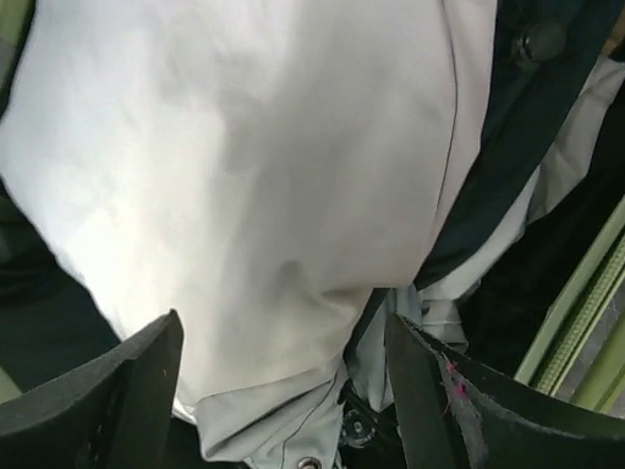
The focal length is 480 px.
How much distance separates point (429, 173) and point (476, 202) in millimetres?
54

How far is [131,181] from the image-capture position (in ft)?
0.746

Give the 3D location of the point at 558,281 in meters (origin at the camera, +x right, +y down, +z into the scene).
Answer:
(0.104, 0.020, 0.206)

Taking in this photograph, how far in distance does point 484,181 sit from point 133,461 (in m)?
0.154

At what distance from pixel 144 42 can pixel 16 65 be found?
190 millimetres

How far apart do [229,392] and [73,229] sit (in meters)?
0.142

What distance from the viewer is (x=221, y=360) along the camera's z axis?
19.2 cm

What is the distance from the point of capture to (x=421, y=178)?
144 millimetres

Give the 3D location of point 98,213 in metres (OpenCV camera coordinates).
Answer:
(-0.113, -0.011, 0.247)

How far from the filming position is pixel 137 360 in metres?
0.102

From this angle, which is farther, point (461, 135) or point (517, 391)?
point (461, 135)

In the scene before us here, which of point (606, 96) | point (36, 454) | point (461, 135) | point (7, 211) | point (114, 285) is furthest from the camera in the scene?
point (7, 211)

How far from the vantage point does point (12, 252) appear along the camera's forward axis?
0.379m

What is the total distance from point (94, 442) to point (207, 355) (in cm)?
11.8

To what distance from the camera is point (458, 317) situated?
209 millimetres

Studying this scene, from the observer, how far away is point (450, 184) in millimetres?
142

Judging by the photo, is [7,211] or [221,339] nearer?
[221,339]

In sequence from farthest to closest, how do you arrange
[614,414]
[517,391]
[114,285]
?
1. [114,285]
2. [614,414]
3. [517,391]

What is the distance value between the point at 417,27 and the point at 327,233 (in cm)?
7.0

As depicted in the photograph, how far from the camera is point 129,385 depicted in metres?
0.095

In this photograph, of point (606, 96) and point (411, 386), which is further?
point (606, 96)

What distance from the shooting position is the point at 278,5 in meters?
0.187

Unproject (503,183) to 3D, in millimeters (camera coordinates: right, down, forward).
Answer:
(73, -19, 188)
